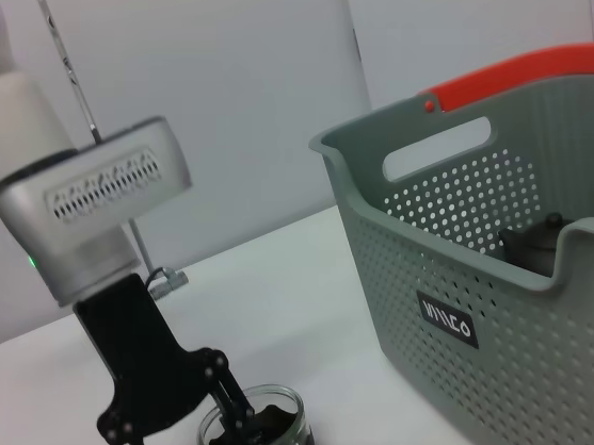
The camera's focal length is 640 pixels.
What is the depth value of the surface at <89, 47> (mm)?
792 millimetres
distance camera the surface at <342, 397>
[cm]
51.7 centimetres
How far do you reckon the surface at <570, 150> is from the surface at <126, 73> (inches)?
20.8 inches
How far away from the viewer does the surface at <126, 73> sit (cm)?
81.5 centimetres
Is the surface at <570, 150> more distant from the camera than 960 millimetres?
no
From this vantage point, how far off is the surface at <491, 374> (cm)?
36.3 centimetres
